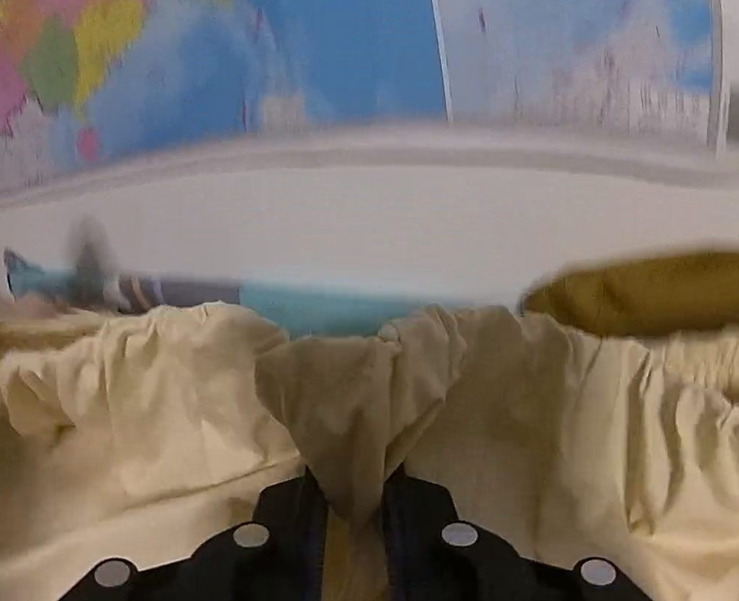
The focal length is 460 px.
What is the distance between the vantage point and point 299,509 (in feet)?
0.287

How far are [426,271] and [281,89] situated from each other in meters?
0.142

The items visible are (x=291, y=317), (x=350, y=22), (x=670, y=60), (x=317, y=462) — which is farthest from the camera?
(x=291, y=317)

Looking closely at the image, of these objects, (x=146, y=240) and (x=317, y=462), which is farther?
(x=146, y=240)

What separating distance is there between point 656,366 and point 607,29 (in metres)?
0.151

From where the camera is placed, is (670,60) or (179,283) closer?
(670,60)

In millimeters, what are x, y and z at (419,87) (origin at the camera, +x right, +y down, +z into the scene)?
(26, -109, 216)

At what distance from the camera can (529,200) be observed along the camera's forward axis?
23.4cm

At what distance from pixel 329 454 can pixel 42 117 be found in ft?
1.331

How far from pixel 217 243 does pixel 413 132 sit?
178 mm

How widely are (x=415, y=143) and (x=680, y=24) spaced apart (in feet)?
0.514

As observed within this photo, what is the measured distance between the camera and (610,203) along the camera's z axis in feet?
0.708

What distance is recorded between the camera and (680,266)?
0.185 metres

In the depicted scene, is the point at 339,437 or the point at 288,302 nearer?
the point at 339,437

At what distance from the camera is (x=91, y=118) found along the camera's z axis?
0.293 m

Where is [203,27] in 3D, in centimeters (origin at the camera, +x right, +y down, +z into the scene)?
(-9.7, -16.6, 22.5)

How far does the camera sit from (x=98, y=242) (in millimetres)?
390

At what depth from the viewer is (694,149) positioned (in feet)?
0.582

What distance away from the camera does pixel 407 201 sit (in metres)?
0.262

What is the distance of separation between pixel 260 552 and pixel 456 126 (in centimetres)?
21.3

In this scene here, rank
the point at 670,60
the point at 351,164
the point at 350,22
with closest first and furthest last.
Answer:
the point at 670,60, the point at 350,22, the point at 351,164

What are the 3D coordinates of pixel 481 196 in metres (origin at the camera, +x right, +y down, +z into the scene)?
(0.062, -0.058, 0.243)

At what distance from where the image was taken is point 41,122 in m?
0.313
